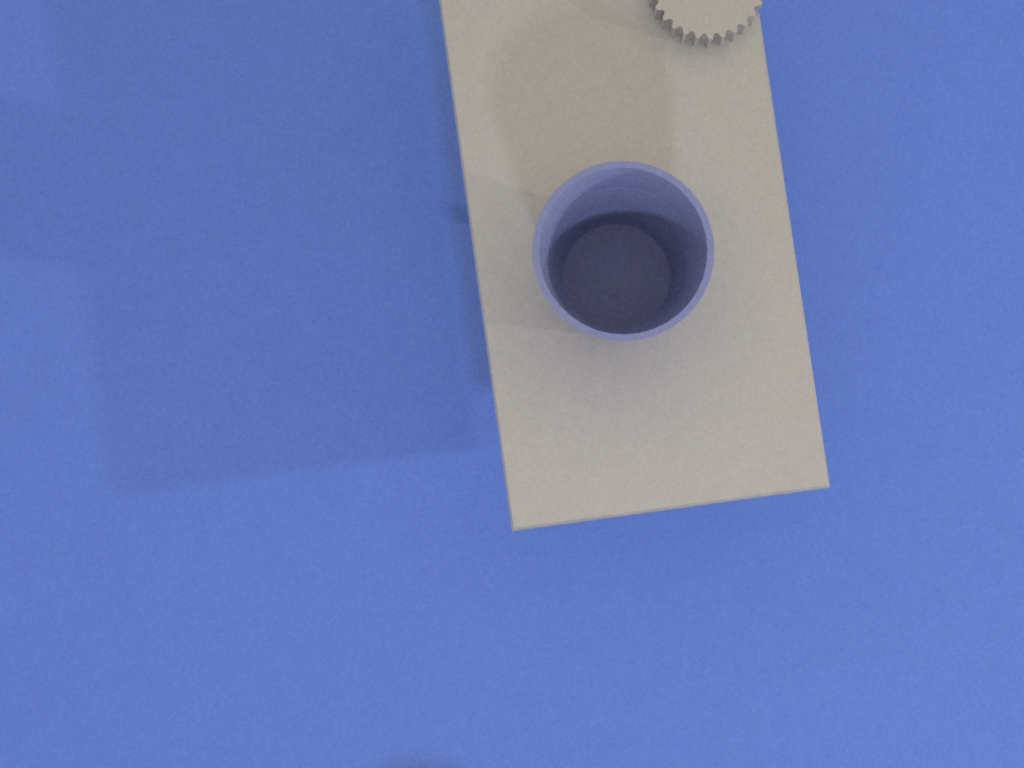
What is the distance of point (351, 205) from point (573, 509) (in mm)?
206

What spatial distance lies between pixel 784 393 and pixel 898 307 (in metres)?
0.120

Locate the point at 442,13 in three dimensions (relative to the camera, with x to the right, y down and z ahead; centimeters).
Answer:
(-3.2, -17.0, 137.1)

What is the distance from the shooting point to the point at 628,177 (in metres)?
1.292

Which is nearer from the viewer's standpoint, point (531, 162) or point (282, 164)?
point (531, 162)

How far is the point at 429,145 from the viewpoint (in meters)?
1.454

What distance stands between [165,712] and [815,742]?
1.015 ft

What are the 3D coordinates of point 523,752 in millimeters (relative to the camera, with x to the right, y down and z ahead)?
(5, 175, 1423)

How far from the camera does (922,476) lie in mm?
1437

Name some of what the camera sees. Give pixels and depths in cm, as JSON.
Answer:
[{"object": "cup", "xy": [623, 251], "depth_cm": 135.5}]

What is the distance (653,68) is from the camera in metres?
1.369

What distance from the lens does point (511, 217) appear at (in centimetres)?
136.1

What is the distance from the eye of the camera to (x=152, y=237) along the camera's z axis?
57.03 inches

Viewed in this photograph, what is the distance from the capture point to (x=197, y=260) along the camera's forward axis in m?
1.447

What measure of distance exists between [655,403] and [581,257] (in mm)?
74

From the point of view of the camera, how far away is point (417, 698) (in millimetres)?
1425

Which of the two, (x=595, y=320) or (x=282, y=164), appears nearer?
(x=595, y=320)
